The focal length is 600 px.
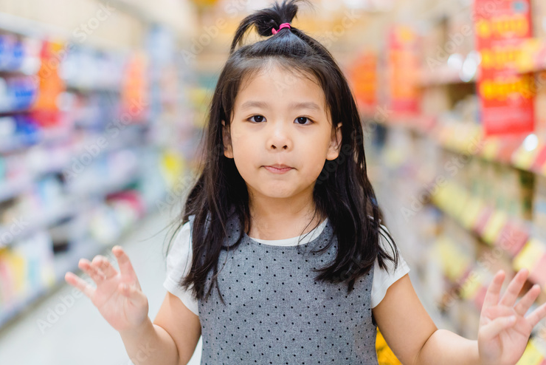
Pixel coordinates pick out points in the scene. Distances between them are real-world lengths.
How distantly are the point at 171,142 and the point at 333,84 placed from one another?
8616 millimetres

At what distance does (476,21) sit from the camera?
2718 millimetres

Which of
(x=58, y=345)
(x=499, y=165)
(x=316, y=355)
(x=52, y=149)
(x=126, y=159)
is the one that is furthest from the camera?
(x=126, y=159)

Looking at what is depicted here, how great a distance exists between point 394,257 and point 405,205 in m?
4.79

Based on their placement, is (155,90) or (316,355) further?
(155,90)

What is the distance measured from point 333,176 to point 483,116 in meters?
1.59

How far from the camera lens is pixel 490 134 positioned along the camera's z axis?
2.70m

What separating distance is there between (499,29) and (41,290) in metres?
3.55

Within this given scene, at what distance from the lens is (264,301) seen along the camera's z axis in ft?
4.01

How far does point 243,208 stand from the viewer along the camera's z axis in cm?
132

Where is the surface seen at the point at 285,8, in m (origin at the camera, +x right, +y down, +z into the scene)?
(0.03, -0.38, 1.31)

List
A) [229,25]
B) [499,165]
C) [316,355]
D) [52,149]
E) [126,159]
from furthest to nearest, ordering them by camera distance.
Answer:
1. [229,25]
2. [126,159]
3. [52,149]
4. [499,165]
5. [316,355]

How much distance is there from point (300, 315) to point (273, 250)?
143mm

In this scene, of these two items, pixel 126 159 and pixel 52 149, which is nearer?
pixel 52 149

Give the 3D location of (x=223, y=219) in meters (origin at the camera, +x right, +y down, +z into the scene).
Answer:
(-0.11, 0.08, 1.30)

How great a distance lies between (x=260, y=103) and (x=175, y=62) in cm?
924

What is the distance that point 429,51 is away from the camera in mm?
4782

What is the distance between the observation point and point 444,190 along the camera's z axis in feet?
14.1

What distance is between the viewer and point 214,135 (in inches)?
51.9

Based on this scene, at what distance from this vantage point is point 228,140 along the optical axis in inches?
51.9

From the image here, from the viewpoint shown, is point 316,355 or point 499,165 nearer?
point 316,355

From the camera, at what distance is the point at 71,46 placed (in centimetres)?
528

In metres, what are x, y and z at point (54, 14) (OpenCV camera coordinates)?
(-1.76, -1.35, 4.80)
